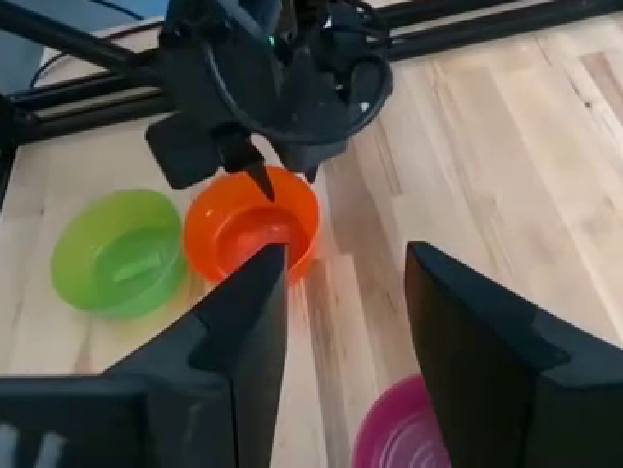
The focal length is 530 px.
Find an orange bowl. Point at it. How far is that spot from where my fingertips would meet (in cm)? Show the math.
Where the fingertips would meet: at (352, 264), depth ≈ 10.9 cm
Orange bowl: at (251, 225), depth ≈ 49.3 cm
Ahead = object depth - fingertip depth = 49.3 - 10.9 = 38.4 cm
Right of the fingertips ≈ -5.6 cm
Down from the fingertips ≈ 3.0 cm
Total distance = sqrt(ahead^2 + right^2 + down^2) = sqrt(38.4^2 + (-5.6)^2 + 3.0^2) = 38.9 cm
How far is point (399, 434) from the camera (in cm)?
33.5
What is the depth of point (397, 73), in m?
0.577
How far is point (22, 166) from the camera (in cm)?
59.7
